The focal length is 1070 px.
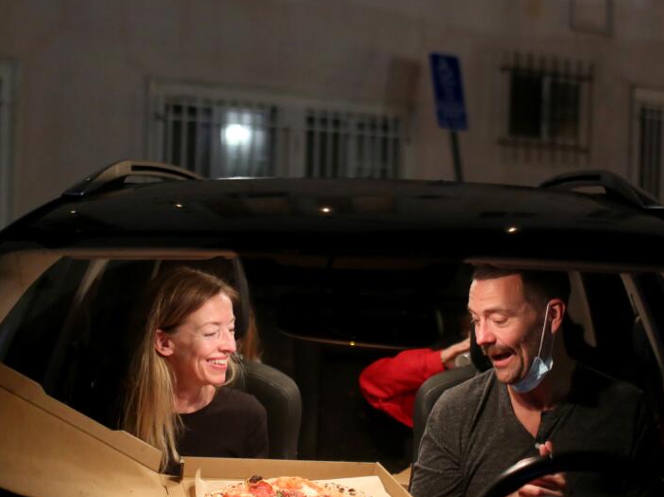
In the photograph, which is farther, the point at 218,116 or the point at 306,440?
the point at 218,116

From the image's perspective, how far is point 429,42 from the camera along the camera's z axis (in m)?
9.78

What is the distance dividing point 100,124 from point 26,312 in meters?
5.65

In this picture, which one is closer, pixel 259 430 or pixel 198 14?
pixel 259 430

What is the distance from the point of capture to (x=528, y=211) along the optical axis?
1.73 m

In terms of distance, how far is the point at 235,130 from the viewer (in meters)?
8.70

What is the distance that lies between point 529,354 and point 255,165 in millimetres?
6761

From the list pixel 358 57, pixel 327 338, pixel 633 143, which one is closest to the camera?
pixel 327 338

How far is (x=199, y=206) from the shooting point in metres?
1.72

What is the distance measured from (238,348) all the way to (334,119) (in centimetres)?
692

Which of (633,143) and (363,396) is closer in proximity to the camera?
(363,396)

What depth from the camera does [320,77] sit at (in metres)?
9.11

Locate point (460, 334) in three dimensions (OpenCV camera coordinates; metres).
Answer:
(0.34, 0.23, 2.86)

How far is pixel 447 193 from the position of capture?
1914 millimetres

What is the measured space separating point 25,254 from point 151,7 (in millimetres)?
6892

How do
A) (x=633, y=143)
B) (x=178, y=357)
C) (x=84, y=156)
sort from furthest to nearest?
(x=633, y=143) > (x=84, y=156) > (x=178, y=357)

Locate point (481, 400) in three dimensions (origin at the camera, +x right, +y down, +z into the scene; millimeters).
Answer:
(329, 336, 2377)

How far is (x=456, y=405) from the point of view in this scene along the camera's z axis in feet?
7.88

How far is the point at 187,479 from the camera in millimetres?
2145

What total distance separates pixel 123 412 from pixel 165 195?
625 millimetres

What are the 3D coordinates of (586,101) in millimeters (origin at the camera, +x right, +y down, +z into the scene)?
(2621, -1524, 11046)

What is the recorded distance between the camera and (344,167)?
9.28m

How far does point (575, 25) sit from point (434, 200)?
31.7 ft
